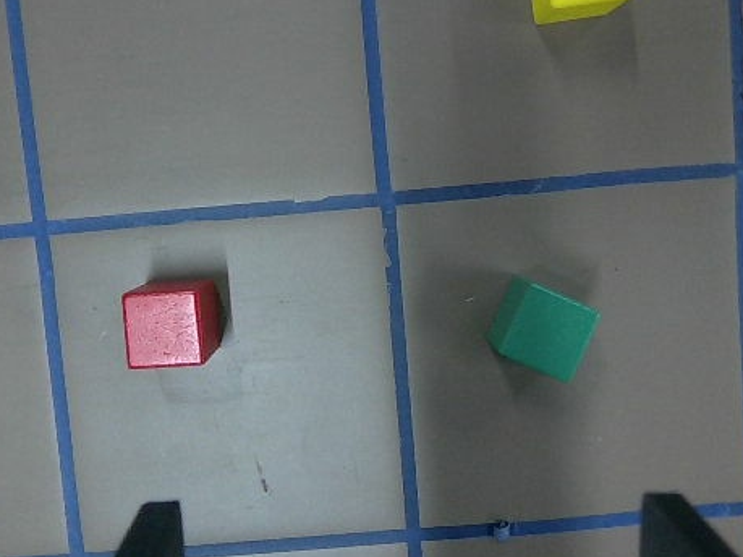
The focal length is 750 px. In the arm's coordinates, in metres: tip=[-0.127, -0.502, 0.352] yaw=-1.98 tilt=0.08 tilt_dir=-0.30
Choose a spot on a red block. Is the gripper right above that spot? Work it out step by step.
Red block: at (172, 318)
Going straight down, the gripper lands at: (375, 310)
Gap right in the image ≈ -0.127 m
Gap up in the image ≈ 0.004 m
Image right, in the arm's axes = (cos(yaw), sin(yaw)) = (cos(-1.98), sin(-1.98)) = (-0.398, -0.917)
Image up, in the arm's axes = (-sin(yaw), cos(yaw)) = (0.917, -0.398)
Move = gap right · image right + gap up · image up = -0.127 · (-0.398, -0.917) + 0.004 · (0.917, -0.398) = (0.054, 0.115) m
Target = tip + move = (-0.127, -0.502) + (0.054, 0.115) = (-0.073, -0.387) m
Length of the move = √(0.054² + 0.115²) = 0.127 m
Lined up (within 0.02 m)? 0.127 ≥ 0.02, so no
